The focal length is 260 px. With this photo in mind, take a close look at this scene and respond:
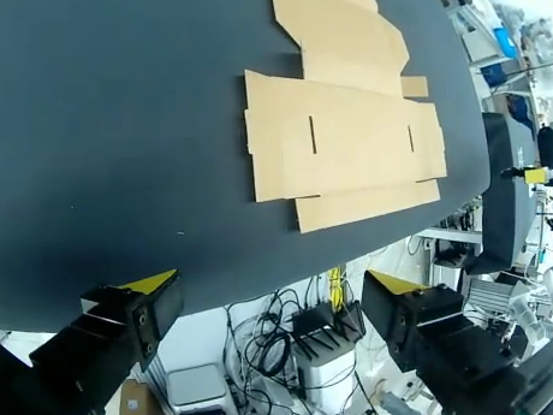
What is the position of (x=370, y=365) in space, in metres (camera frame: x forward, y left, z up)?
(1.432, -0.655, -1.113)

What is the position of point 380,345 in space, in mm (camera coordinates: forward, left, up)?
(1450, -710, -963)

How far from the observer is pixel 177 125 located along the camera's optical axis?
0.715 feet

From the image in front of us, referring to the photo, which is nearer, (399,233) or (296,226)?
(296,226)

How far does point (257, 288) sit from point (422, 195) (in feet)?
0.960

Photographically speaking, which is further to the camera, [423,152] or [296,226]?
[423,152]

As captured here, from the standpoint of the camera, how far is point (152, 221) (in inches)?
8.35

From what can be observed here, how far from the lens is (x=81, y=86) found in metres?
0.171

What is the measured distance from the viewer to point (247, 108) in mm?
246

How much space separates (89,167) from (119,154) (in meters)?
0.033

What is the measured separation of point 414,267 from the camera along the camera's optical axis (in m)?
1.521

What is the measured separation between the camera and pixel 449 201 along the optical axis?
42.1 centimetres

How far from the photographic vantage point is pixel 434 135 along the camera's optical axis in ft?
1.230

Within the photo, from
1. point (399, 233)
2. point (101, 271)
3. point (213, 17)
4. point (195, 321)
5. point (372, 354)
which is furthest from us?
point (372, 354)

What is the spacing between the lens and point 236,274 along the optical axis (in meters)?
0.248

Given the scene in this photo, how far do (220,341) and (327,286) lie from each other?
54.1 centimetres

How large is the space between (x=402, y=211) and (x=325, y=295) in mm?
861

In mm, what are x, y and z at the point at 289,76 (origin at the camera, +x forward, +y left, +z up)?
(266, -15, 152)

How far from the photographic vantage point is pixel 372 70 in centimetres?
31.9

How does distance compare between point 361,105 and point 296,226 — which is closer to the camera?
point 296,226

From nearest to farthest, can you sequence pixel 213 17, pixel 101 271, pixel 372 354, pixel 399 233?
pixel 101 271, pixel 213 17, pixel 399 233, pixel 372 354

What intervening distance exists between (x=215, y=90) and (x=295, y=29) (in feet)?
0.455

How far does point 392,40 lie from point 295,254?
1.291ft
